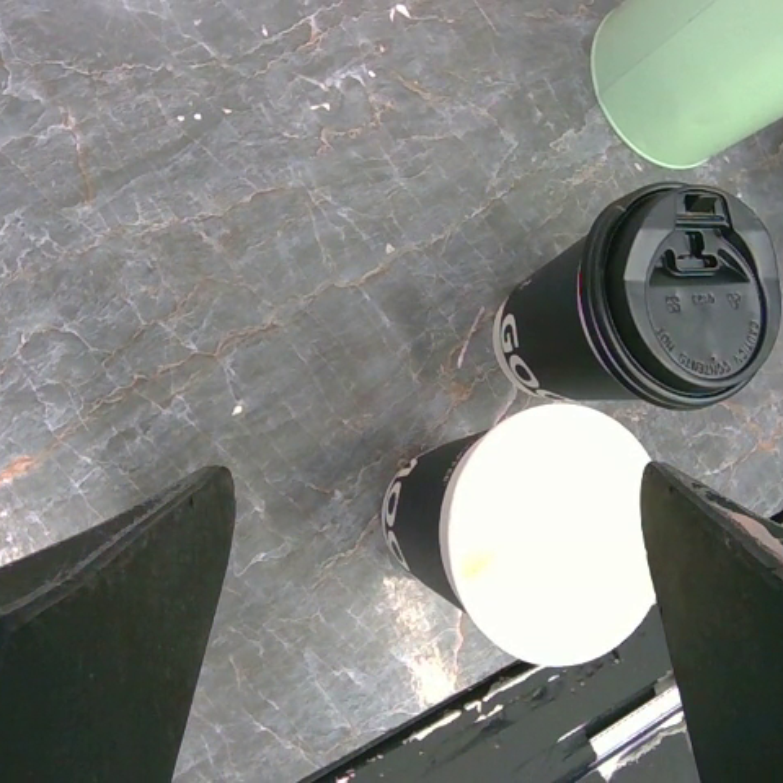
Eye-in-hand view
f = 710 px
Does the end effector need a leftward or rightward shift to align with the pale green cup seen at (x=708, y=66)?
right
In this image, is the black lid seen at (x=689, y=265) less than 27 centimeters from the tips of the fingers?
yes
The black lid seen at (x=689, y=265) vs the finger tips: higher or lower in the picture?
higher
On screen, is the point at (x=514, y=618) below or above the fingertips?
below
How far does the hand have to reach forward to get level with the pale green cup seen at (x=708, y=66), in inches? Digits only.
10.3
